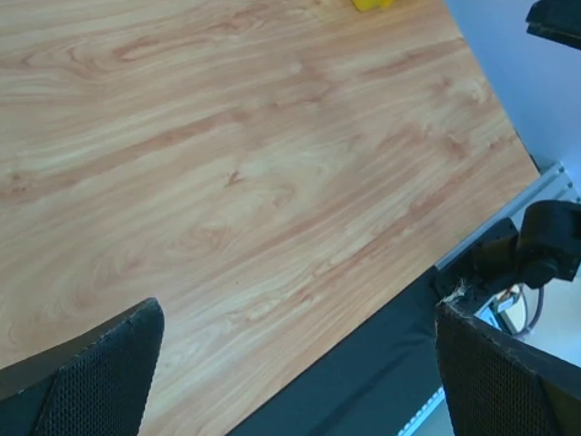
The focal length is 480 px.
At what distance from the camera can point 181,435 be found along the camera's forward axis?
1.309ft

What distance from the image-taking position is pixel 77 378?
0.091 metres

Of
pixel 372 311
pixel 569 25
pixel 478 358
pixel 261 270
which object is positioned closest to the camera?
pixel 478 358

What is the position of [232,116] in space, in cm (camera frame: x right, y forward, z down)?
(-6.2, 52.2, -10.9)

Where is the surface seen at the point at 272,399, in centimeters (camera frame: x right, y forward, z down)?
(-1.7, 44.6, 17.3)

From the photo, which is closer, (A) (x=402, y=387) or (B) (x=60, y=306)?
(B) (x=60, y=306)

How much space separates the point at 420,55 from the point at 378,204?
270 mm

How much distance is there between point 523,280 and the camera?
554 mm

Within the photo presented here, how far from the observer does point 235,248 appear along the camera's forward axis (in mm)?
476

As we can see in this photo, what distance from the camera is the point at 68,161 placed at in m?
0.424

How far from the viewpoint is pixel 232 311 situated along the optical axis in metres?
0.455

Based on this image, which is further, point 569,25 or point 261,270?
point 261,270

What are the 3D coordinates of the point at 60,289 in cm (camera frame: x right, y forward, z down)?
(-18.7, 39.0, 5.8)

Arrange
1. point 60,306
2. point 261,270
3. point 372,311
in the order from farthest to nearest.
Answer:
point 372,311 > point 261,270 > point 60,306

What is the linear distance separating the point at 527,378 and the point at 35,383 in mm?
87

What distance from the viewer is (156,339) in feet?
0.461

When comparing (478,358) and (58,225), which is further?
(58,225)

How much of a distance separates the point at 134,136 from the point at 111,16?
0.129 meters

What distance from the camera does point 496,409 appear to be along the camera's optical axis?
0.098 m

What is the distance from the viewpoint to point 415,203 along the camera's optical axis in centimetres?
62.0

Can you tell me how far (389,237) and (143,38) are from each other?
0.349 meters

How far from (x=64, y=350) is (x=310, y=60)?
21.80 inches

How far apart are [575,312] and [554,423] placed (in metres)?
0.761
